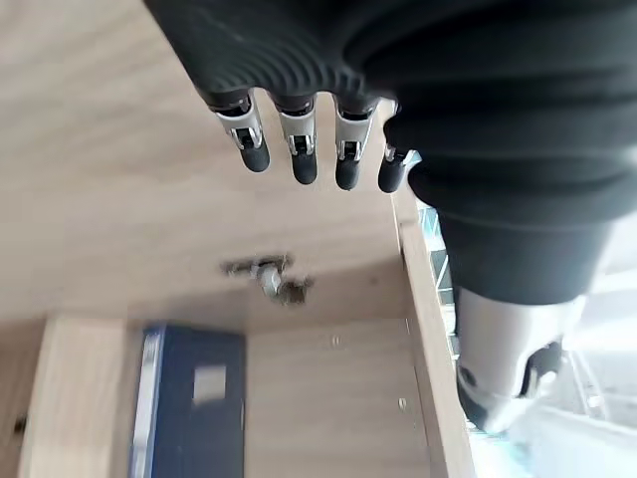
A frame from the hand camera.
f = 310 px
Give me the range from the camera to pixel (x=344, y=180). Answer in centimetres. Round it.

18 centimetres.

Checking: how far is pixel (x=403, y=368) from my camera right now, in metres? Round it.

That's 0.49 metres.

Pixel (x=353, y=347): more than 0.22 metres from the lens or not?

yes

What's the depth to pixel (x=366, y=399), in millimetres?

Approximately 496 millimetres.

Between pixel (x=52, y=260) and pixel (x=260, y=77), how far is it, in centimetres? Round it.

They're about 30 centimetres apart.

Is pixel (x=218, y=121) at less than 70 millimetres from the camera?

no

